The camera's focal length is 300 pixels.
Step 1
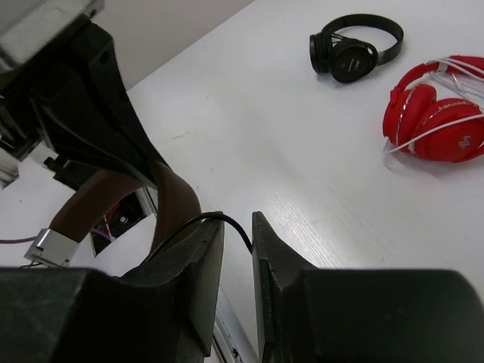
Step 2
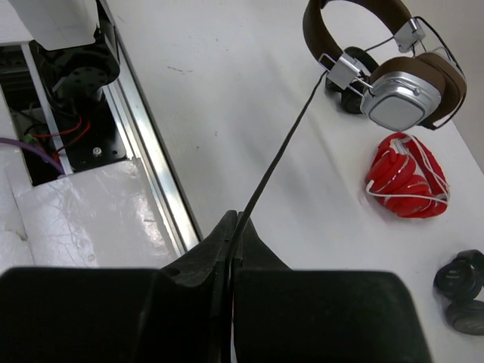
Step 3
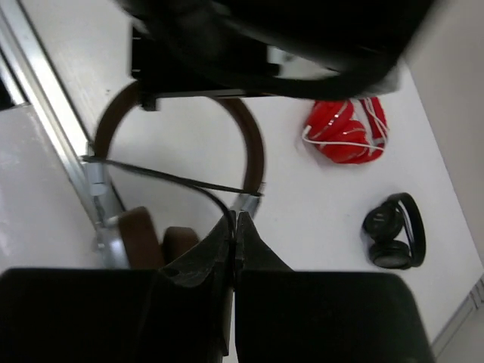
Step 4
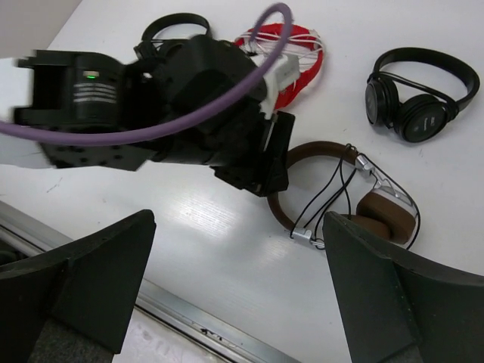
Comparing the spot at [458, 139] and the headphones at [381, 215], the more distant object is the spot at [458, 139].
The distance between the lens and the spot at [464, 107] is 16.8 inches.
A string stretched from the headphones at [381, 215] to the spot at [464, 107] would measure 8.8 inches.
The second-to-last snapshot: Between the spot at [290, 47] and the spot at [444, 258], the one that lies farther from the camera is the spot at [444, 258].
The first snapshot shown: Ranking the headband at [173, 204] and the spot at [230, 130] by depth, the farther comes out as the spot at [230, 130].
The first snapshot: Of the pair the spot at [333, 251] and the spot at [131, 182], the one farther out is the spot at [333, 251].
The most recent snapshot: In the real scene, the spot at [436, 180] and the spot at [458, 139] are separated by 2.9 inches, point to point.
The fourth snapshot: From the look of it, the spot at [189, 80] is 7.9 inches from the camera.
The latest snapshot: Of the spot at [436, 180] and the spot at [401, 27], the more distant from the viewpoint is the spot at [401, 27].
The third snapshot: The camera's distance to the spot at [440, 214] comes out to 27.4 inches.
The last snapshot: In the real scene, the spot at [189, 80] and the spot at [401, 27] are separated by 19.6 inches, point to point.
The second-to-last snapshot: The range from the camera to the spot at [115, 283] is 1.3 inches.
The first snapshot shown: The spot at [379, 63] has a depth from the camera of 19.8 inches.
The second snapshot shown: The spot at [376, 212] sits 21.4 inches from the camera.
